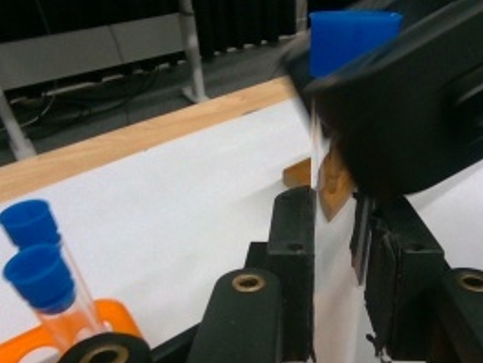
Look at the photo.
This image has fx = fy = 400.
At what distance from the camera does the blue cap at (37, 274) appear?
Roughly 12 centimeters from the viewpoint.
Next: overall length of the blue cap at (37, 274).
My estimate is 2 centimeters.
